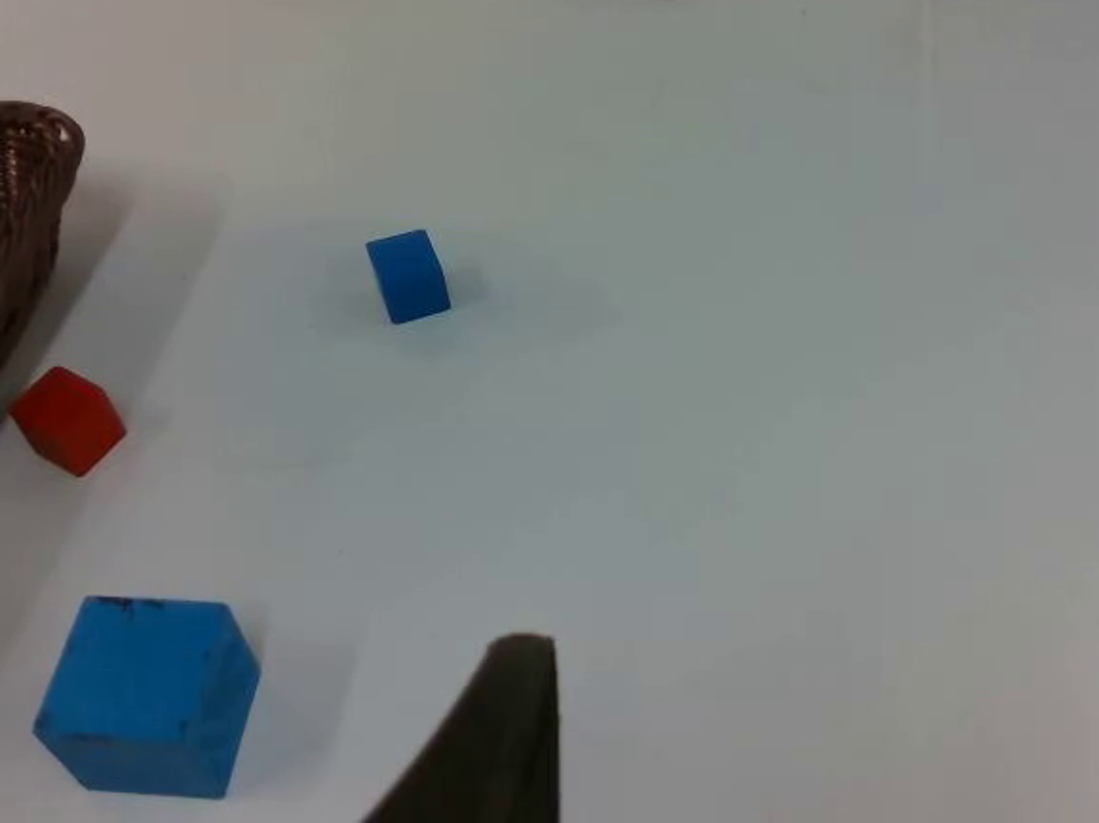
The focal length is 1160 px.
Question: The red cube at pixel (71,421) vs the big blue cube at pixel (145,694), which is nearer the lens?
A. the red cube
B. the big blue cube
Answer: B

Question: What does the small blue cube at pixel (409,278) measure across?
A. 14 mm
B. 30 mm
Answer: B

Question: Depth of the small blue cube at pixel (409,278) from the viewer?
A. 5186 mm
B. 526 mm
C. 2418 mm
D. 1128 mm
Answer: B

